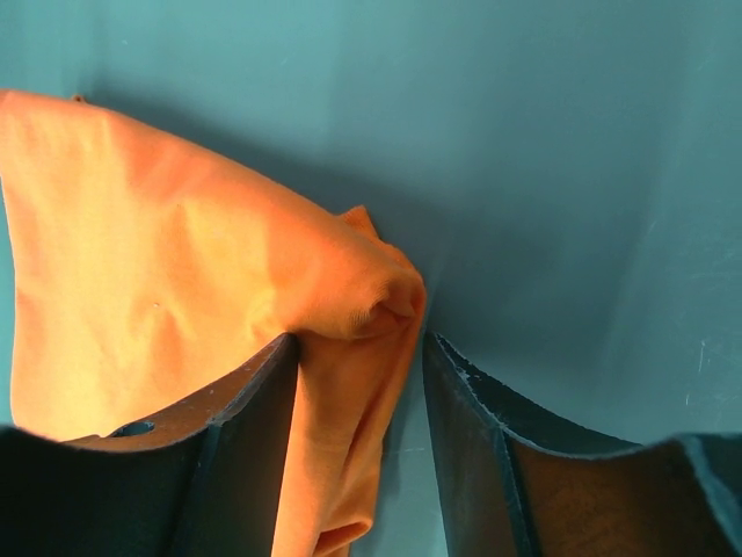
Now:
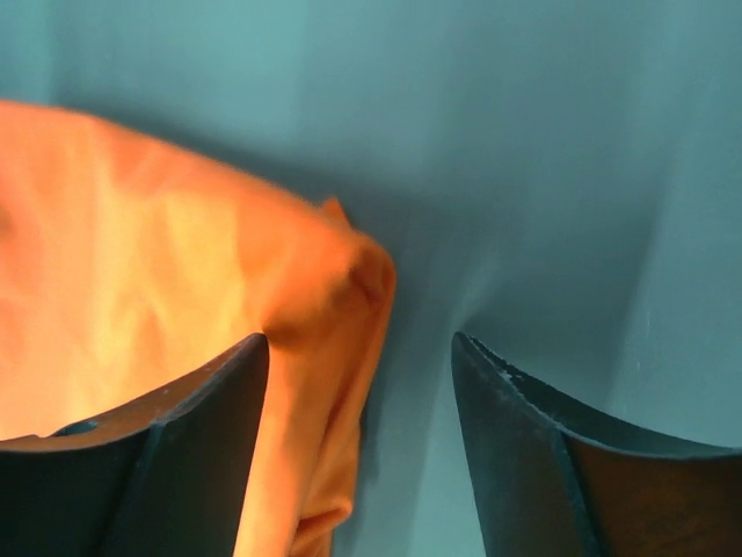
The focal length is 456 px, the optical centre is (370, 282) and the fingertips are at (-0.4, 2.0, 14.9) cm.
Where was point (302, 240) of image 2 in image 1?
[327, 257]
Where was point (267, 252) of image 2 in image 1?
[289, 264]
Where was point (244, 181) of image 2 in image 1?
[266, 189]
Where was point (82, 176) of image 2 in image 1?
[99, 175]
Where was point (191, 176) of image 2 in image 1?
[211, 180]
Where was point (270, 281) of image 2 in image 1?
[292, 293]
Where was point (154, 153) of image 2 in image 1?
[172, 154]
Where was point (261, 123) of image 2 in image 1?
[286, 122]
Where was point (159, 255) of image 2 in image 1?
[178, 261]
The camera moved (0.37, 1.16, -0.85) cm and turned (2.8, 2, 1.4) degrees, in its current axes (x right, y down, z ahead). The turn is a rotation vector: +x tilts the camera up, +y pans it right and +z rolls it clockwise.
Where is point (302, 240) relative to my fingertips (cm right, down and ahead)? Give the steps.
Same point in image 1: (327, 257)
Lens distortion: small
With the camera's turn undone = (327, 257) rotated by (-2.8, -2, -1.4) degrees = (311, 281)
Shift in y = 281 - 240 = 41 px
Pixels from centre = 281 - 282 = -1 px
Depth = (focal length · move down - pixels from centre · move ahead) / shift = (456 · 1.16 - (-1) · (-0.85)) / 41 = (528.96 - 0.85) / 41 = 528.11 / 41 = 12.9 cm
Right of the camera = (x - centre x) · depth / focal length = (302 - 370) · 12.9 / 456 = -1.9 cm
Down from the camera = (y - centre y) · depth / focal length = (240 - 282) · 12.9 / 456 = -1.2 cm
Offset = (right, down, depth) - fingertips = (-1.9, -1.2, 12.9) - (-0.4, 2.0, 14.9) = (-1.5, -3.2, -2.0) cm
Would the fingertips close on that exact spot? no
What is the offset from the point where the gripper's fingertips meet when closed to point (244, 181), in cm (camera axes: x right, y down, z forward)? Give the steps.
Same point in image 1: (266, 189)
Lens distortion: small
With the camera's turn undone = (266, 189) rotated by (-2.8, -2, -1.4) degrees = (248, 214)
Shift in y = 214 - 181 = 33 px
Pixels from centre = 214 - 282 = -68 px
Depth = (focal length · move down - pixels from centre · move ahead) / shift = (456 · 1.16 - (-68) · (-0.85)) / 33 = (528.96 - 57.8) / 33 = 471.16 / 33 = 14.3 cm
Right of the camera = (x - centre x) · depth / focal length = (244 - 370) · 14.3 / 456 = -4.0 cm
Down from the camera = (y - centre y) · depth / focal length = (181 - 282) · 14.3 / 456 = -3.2 cm
Offset = (right, down, depth) - fingertips = (-4.0, -3.2, 14.3) - (-0.4, 2.0, 14.9) = (-3.6, -5.2, -0.6) cm
Would the fingertips close on that exact spot? no
